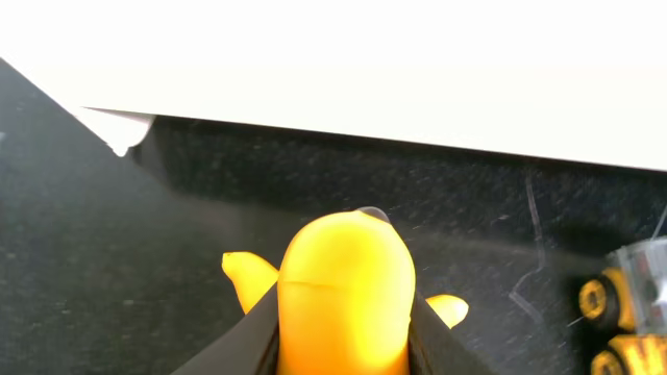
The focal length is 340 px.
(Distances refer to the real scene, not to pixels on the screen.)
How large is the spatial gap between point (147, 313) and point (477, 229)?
268 mm

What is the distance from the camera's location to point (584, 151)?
0.188 meters

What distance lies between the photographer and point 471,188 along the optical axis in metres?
0.281

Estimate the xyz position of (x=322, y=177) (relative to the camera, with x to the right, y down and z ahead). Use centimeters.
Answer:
(-0.3, -1.0, 30.3)

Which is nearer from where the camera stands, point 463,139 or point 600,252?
point 463,139

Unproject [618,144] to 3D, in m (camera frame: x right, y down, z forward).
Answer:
(0.157, -0.024, 0.179)

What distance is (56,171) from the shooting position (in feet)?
1.140

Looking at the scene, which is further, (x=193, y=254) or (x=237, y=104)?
(x=193, y=254)

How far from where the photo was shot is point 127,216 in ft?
1.018

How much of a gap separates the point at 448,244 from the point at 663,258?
11.8 cm

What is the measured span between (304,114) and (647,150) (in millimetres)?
192

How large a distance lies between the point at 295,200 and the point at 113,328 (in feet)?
0.574

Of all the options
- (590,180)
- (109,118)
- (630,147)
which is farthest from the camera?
(109,118)

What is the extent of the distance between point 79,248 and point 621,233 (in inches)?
17.46

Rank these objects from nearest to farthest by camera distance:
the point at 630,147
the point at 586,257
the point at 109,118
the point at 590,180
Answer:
1. the point at 630,147
2. the point at 586,257
3. the point at 590,180
4. the point at 109,118

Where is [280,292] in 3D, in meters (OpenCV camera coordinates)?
(-0.010, 0.024, 0.077)

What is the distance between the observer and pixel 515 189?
0.275m

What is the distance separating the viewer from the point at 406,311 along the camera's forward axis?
0.075 m

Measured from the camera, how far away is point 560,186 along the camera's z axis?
0.271m

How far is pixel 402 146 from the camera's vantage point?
0.309 metres

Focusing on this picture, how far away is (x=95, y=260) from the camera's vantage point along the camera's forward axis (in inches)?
11.51

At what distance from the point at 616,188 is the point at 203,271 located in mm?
337

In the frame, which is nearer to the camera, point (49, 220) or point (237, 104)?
point (237, 104)
